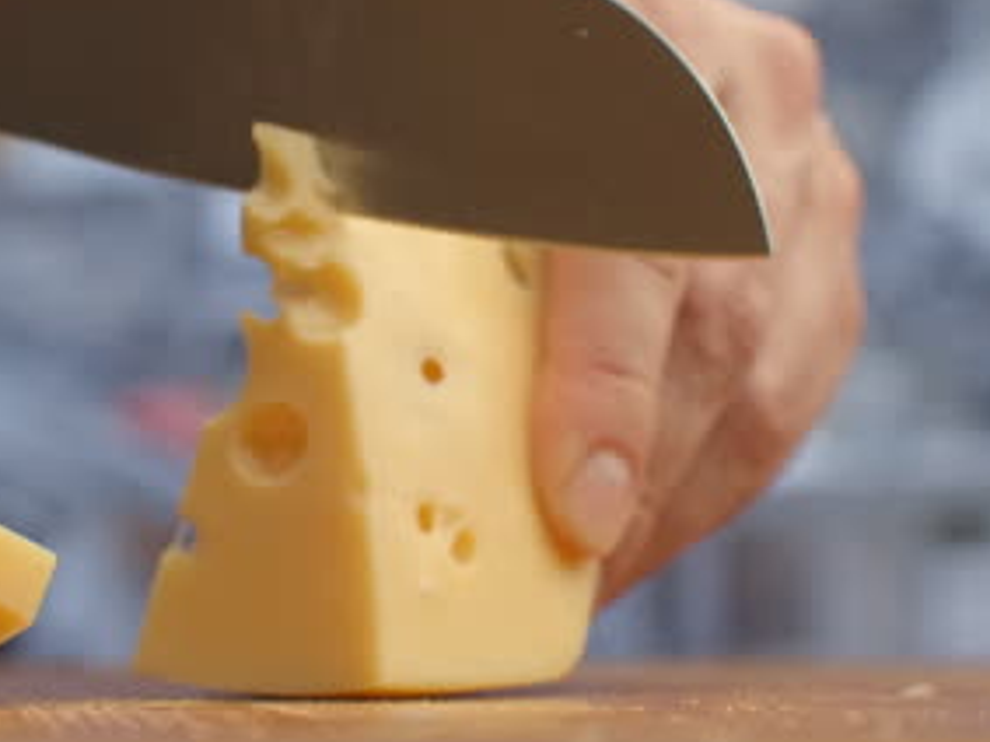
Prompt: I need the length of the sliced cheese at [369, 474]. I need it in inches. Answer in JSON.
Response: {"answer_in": 3}

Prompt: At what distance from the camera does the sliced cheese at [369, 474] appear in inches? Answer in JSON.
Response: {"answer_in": 19}

